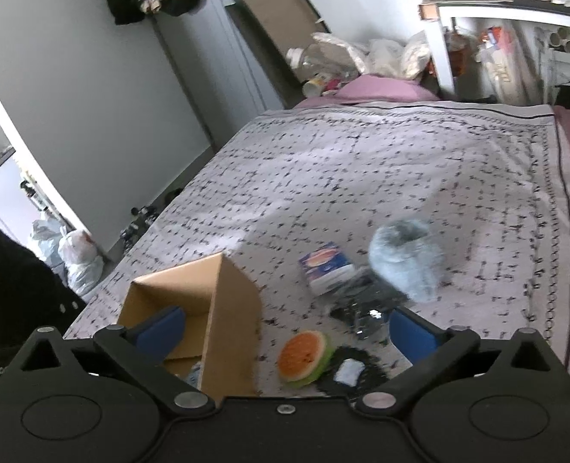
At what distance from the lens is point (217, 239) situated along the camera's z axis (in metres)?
0.525

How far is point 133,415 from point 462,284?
1.127 feet

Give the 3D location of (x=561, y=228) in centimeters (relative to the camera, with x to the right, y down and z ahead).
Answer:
(34.9, -0.4, 29.3)

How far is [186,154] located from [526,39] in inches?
67.55

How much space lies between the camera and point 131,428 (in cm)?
4.5

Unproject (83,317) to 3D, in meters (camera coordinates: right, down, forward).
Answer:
(-0.370, 0.159, 0.491)

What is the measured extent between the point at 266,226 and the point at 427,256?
27.3 cm

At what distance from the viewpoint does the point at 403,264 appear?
287mm

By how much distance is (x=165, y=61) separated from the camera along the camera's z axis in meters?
1.484

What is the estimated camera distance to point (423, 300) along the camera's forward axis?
0.288m

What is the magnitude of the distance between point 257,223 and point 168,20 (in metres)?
1.443

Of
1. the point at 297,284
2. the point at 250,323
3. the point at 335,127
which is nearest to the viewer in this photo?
the point at 250,323

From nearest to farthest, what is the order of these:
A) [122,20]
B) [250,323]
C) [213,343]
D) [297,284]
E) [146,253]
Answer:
[213,343]
[250,323]
[297,284]
[146,253]
[122,20]

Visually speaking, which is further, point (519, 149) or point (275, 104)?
point (275, 104)

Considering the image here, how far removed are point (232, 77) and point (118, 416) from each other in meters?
1.611

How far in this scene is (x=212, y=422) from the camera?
0.050 metres

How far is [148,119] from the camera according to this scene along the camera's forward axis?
1489mm

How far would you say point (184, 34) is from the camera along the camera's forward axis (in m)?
1.340

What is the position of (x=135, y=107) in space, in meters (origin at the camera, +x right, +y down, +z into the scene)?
(-0.756, -0.624, 1.408)

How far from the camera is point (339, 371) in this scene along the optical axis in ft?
0.891

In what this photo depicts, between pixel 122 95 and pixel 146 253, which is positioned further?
pixel 122 95

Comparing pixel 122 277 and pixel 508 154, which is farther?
pixel 122 277

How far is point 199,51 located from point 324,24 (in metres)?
0.690
